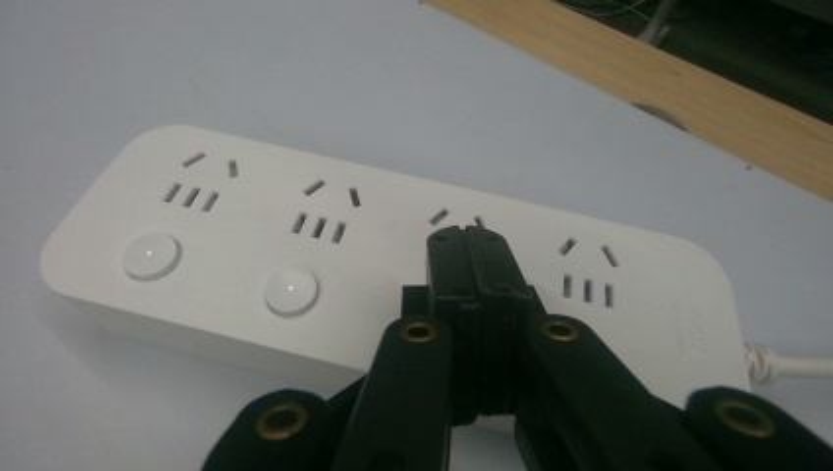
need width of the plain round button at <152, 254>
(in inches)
roughly 0.6 in
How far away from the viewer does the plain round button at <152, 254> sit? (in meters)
Looks like 0.120 m.
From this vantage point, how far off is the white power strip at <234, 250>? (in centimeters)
The white power strip at <234, 250> sits about 12.4 cm away.
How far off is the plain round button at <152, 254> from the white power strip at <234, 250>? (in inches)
Best guess: 0.9 in.
